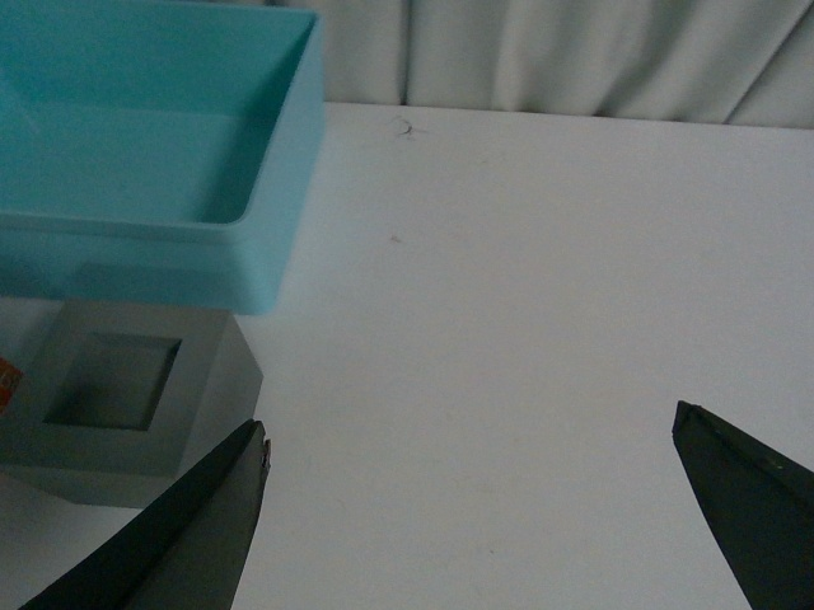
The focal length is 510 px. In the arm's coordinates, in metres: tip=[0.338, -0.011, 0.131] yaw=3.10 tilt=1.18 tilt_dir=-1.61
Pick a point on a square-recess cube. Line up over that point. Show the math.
Square-recess cube: pixel (121, 400)
Going straight down, the gripper lands at: (413, 597)
Offset right in the image ≈ -0.145 m
Offset up in the image ≈ 0.069 m
Image right, in the arm's axes = (cos(yaw), sin(yaw)) = (cos(3.10), sin(3.10)) = (-0.999, 0.042)
Image up, in the arm's axes = (-sin(yaw), cos(yaw)) = (-0.042, -0.999)
Move = offset right · image right + offset up · image up = -0.145 · (-0.999, 0.042) + 0.069 · (-0.042, -0.999) = (0.142, -0.075) m
Target = tip + move = (0.338, -0.011) + (0.142, -0.075) = (0.480, -0.086) m
Length of the move = √(0.142² + (-0.075)²) = 0.161 m
Lined up before moving (within 0.02 m)? 0.161 ≥ 0.02, so no
